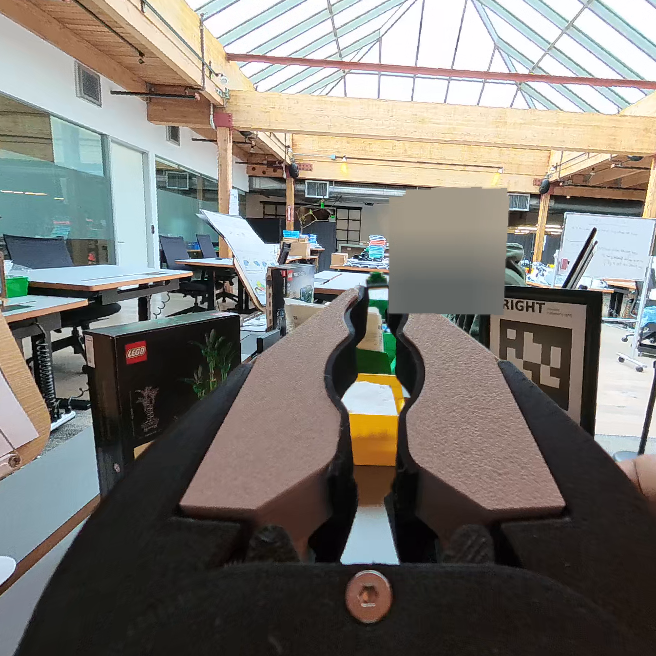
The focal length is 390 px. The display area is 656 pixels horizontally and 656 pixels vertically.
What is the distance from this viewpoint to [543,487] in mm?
63

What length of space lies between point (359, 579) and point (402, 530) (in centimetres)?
50.4

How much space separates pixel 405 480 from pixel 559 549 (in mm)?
27

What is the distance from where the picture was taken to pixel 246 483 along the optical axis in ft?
0.234

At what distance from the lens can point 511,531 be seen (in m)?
0.058

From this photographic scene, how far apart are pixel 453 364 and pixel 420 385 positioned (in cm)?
1.1

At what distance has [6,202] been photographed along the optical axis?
4791 millimetres

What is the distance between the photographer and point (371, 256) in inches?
194.09

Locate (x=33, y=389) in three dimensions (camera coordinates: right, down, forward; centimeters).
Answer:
(-33.9, 7.1, 52.7)

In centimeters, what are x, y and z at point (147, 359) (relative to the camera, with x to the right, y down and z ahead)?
(-21.2, 3.7, 52.3)

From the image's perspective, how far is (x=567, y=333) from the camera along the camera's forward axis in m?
0.627

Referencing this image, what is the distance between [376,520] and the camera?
0.557m

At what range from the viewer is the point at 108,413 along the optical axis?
1.695 ft

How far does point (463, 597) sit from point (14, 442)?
558 millimetres

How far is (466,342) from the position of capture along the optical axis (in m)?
0.098

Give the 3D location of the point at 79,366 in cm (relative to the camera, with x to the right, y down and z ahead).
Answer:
(-185.6, 29.1, 337.2)

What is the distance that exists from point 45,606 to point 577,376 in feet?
2.422
